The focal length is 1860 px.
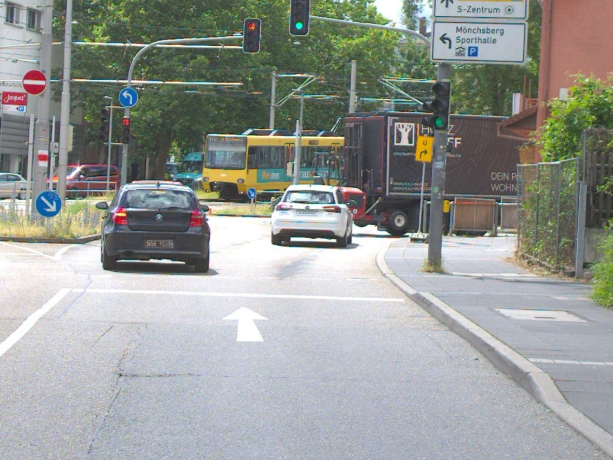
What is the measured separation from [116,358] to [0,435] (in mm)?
4374

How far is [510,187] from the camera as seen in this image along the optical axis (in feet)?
185

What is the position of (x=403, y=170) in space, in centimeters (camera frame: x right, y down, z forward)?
(286, -175, 5478)

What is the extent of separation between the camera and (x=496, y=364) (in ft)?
51.5

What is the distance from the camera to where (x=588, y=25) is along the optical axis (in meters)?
43.7

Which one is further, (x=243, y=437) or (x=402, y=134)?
(x=402, y=134)

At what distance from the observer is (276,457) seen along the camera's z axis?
1016 centimetres

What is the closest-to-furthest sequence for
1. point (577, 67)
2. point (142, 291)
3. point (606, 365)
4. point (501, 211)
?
point (606, 365)
point (142, 291)
point (577, 67)
point (501, 211)

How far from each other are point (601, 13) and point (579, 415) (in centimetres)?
3251

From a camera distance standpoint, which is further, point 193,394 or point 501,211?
point 501,211

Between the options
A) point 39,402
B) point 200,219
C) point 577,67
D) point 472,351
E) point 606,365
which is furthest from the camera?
point 577,67

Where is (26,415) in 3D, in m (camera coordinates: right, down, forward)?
(-1.73, 1.13, 11.41)

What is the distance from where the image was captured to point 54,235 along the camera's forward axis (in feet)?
132

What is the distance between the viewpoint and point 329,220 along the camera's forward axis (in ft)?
144

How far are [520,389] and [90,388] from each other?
3.20 meters

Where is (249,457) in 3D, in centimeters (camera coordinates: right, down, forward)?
(-31, 122, 1007)

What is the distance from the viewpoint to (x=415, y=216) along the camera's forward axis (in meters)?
55.1

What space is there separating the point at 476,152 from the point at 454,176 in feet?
22.7

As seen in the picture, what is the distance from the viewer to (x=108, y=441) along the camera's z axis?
1060 cm

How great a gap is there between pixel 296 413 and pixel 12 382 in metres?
2.27

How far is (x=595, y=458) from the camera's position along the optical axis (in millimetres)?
10339

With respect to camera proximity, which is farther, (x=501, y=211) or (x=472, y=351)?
(x=501, y=211)

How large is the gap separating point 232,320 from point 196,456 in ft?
31.7
